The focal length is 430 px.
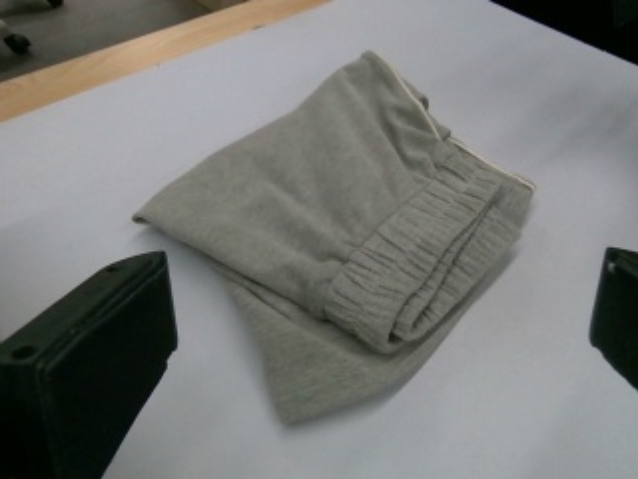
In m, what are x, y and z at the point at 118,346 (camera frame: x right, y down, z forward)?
(-0.032, 0.017, 0.070)

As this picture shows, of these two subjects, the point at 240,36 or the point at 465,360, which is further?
the point at 240,36

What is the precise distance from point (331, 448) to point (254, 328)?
0.07m

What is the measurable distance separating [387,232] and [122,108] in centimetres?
26.4

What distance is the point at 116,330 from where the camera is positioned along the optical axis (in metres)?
0.07

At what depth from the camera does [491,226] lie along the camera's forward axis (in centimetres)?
27.5

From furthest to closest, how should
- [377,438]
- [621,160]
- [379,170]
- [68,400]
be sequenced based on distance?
[621,160], [379,170], [377,438], [68,400]

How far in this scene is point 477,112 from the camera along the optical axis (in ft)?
1.29

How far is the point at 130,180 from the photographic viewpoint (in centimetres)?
32.6

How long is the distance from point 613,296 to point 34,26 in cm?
203.3

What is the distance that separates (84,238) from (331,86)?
0.698 feet

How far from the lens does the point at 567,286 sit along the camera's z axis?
278 mm

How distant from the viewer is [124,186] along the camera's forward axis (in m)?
0.32

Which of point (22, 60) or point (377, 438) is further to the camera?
point (22, 60)

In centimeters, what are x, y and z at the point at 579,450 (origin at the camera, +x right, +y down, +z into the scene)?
(13.4, 10.9, 21.6)

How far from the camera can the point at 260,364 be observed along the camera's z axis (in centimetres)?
24.2

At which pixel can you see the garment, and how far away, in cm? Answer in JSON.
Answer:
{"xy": [363, 230], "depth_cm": 26.2}

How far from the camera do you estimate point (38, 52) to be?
150.5cm
